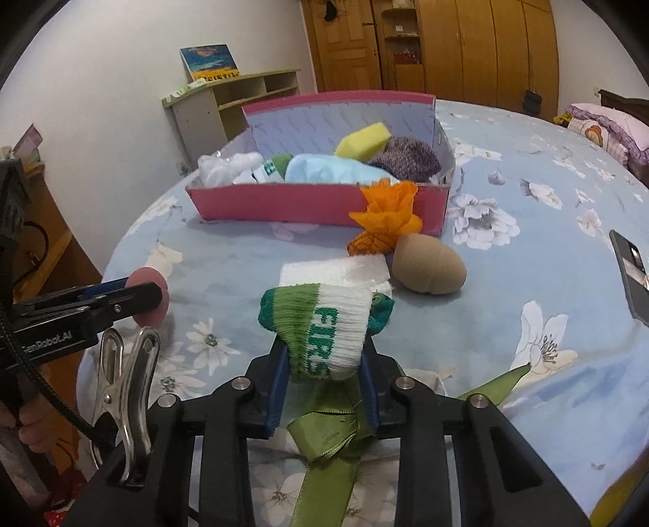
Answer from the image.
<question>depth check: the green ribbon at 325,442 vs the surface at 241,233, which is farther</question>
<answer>the surface at 241,233</answer>
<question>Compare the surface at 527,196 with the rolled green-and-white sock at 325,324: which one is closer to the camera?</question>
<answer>the rolled green-and-white sock at 325,324</answer>
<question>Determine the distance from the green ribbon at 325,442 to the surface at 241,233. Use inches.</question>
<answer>8.2 inches</answer>
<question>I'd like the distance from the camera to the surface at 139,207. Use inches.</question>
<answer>44.0 inches</answer>
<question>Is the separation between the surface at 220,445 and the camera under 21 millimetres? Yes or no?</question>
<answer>no</answer>
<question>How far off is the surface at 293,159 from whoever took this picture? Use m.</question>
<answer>0.254 metres</answer>
